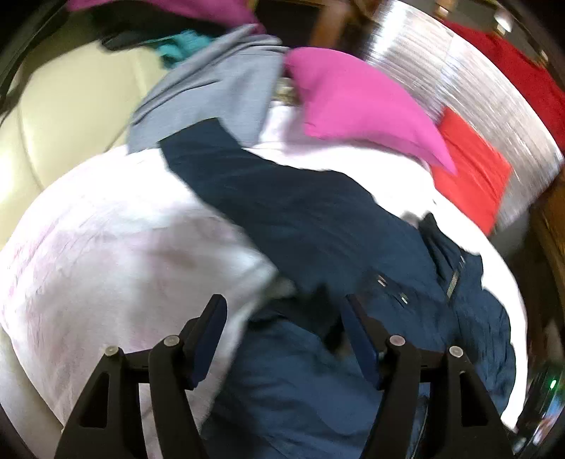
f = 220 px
nearest to cam (point column 269, row 79|point column 318, row 276) = point column 318, row 276
point column 434, row 219 depth value = 312 millimetres
point column 219, row 355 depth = 167 millimetres
point column 208, row 155 distance to camera = 282 millimetres
point column 290, row 112 distance to camera = 419 millimetres
point column 451, row 359 depth estimate = 54 millimetres
point-to-point distance point column 269, row 79–point column 208, row 155 = 249 millimetres
